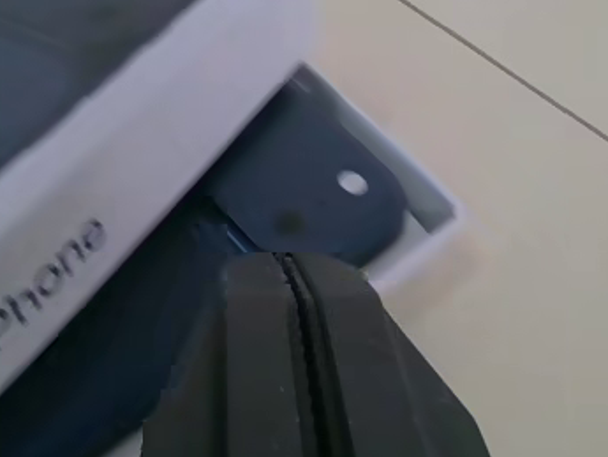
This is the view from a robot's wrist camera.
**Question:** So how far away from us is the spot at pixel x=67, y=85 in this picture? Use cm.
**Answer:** 11.9 cm

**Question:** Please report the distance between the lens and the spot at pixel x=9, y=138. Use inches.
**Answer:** 4.4 in

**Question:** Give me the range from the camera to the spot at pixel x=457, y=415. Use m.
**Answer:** 0.068 m

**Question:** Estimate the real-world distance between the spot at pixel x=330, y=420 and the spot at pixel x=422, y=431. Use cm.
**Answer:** 0.8 cm

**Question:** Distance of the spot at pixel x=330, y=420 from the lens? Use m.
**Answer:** 0.064 m

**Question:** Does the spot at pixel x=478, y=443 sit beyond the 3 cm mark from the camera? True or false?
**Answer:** true

